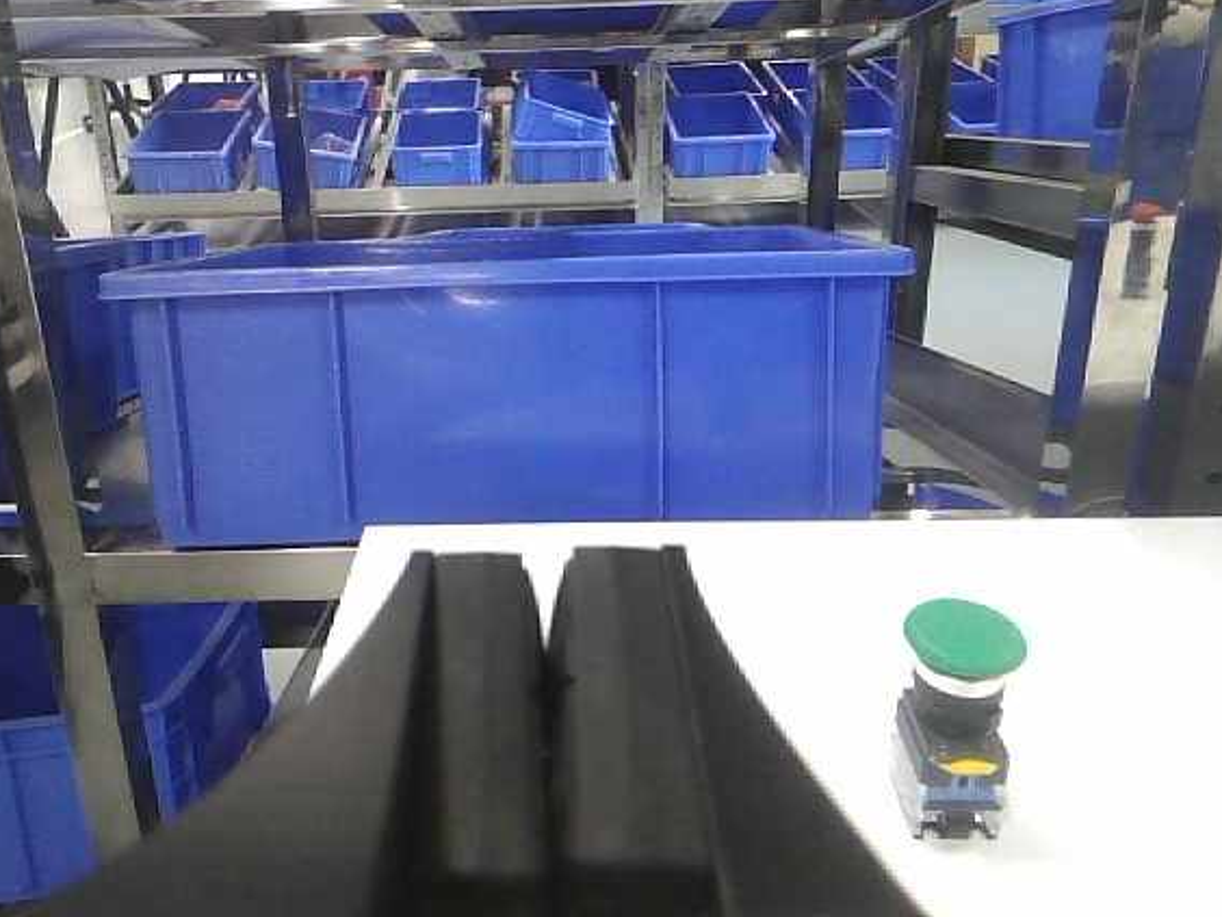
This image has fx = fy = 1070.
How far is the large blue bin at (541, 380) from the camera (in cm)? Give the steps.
Physical size ≈ 43.9 cm
Edge pixels: (144, 399), (884, 364)
Size in pixels = √((884 − 144)² + (399 − 364)²) = 741 px
Depth = focal length × physical size ÷ size in pixels = 1070 × 43.9 ÷ 741 = 63.4 cm
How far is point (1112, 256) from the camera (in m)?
0.592
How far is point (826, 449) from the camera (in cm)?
62.2
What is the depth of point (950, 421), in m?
0.911
